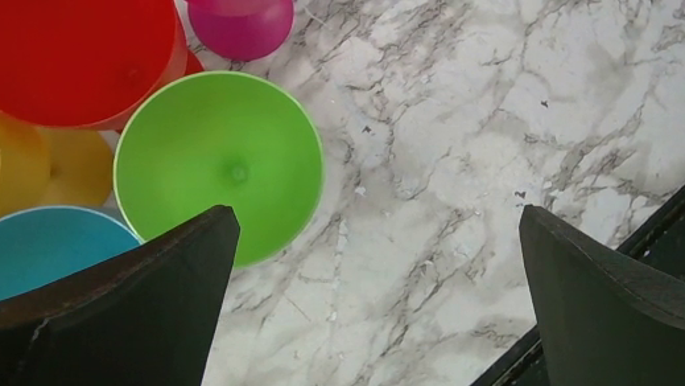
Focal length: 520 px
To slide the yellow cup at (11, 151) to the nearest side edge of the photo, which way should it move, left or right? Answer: Left.
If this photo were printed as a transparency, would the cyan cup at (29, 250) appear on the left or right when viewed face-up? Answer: Left.
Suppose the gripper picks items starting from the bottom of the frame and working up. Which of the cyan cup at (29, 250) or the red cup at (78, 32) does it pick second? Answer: The red cup.
